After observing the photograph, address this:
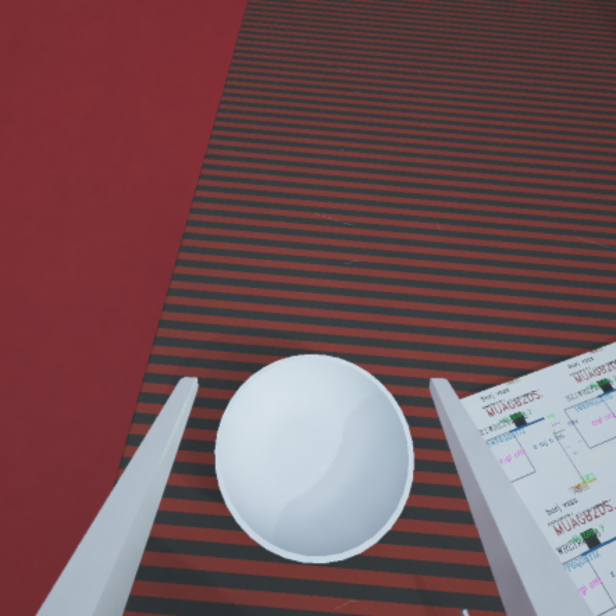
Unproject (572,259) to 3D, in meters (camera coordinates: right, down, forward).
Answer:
(0.231, -0.043, 0.385)

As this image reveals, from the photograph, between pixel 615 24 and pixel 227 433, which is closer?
pixel 227 433

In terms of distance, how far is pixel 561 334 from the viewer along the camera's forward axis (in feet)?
1.139

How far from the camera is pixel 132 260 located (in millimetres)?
1427

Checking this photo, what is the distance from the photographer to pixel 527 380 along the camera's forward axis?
0.323 meters

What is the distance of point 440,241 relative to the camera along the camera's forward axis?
1.265ft

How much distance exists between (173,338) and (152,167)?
59.63 inches

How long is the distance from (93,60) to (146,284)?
129.3 centimetres

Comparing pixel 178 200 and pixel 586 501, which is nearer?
pixel 586 501

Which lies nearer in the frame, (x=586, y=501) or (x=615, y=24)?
(x=586, y=501)

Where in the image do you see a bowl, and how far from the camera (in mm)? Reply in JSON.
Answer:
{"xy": [314, 458], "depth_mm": 285}

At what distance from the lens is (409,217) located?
1.302 ft

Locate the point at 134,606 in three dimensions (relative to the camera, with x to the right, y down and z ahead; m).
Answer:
(-0.095, 0.163, 0.245)

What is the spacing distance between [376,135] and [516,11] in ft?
1.155

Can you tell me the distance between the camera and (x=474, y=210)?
1.333 ft

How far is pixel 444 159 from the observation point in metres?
0.438

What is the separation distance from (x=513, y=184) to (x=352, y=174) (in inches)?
6.25

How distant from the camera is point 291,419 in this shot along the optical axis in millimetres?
297
